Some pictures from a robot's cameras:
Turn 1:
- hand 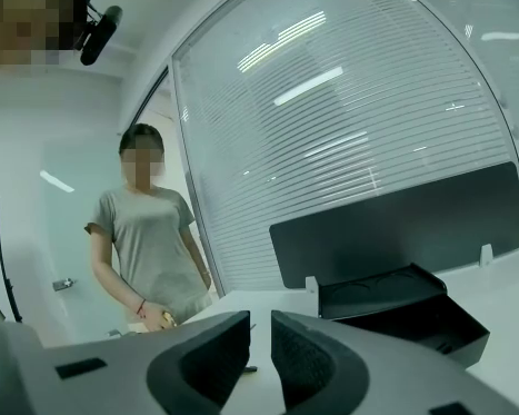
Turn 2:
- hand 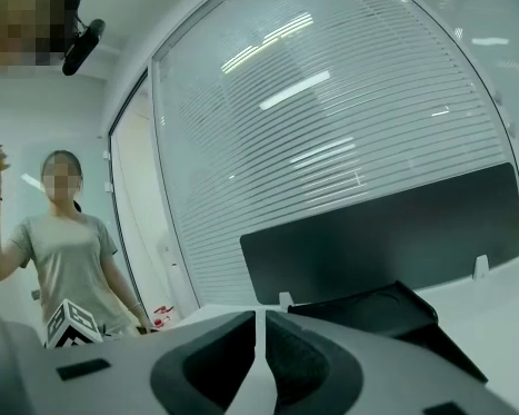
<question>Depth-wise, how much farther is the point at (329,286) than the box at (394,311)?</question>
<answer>Roughly 18.8 cm.</answer>
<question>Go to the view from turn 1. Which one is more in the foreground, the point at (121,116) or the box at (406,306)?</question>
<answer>The box at (406,306) is closer.</answer>
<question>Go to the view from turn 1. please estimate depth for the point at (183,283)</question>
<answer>Estimated at 63.9 cm.</answer>
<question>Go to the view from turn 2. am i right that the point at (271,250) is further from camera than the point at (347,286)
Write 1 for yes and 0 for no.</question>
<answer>1</answer>
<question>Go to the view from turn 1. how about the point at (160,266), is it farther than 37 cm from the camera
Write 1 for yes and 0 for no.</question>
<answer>1</answer>
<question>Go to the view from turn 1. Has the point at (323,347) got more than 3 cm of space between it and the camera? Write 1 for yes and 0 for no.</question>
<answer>1</answer>
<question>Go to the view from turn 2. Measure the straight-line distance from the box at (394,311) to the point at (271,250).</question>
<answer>Roughly 32.8 cm.</answer>
